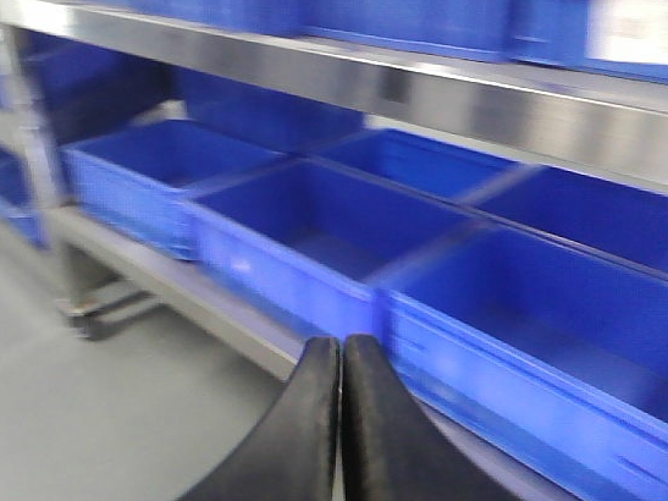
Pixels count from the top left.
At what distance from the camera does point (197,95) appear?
1.58 metres
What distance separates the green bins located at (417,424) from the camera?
I can't spot any green bins.
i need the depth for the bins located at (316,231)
1.38 metres
